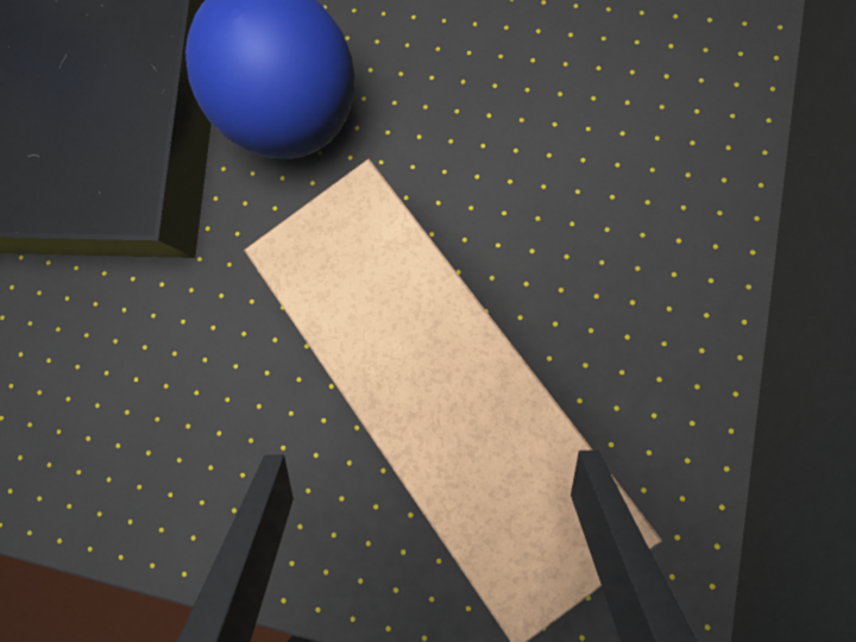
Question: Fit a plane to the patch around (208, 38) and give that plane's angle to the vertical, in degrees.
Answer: 67 deg

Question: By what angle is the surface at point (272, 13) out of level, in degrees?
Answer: 23 deg

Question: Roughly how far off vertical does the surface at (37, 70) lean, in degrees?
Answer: 90 deg

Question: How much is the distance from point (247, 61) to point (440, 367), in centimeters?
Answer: 12.8 cm

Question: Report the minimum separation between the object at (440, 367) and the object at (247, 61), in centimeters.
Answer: 3.1 cm

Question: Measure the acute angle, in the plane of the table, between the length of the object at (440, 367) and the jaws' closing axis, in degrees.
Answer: 55 deg

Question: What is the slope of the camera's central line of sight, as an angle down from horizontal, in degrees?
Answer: 81 deg

